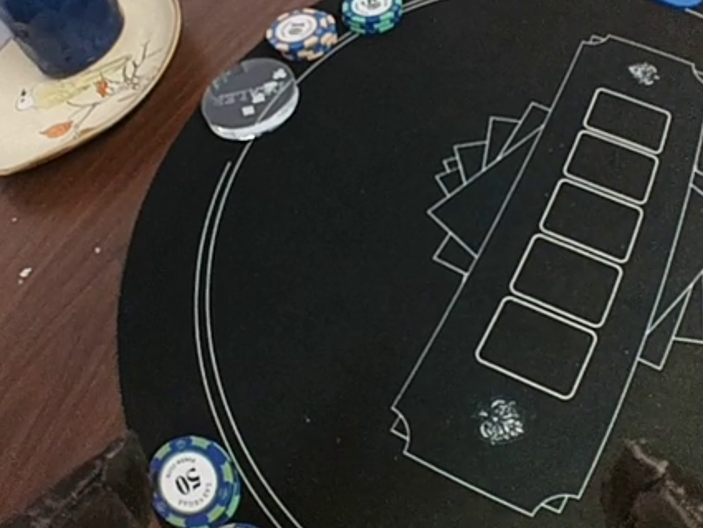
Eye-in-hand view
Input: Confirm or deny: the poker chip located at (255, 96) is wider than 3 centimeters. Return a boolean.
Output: True
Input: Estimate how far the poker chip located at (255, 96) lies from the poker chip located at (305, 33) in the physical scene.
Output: 5.4 centimeters
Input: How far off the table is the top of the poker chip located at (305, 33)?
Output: 1.7 centimeters
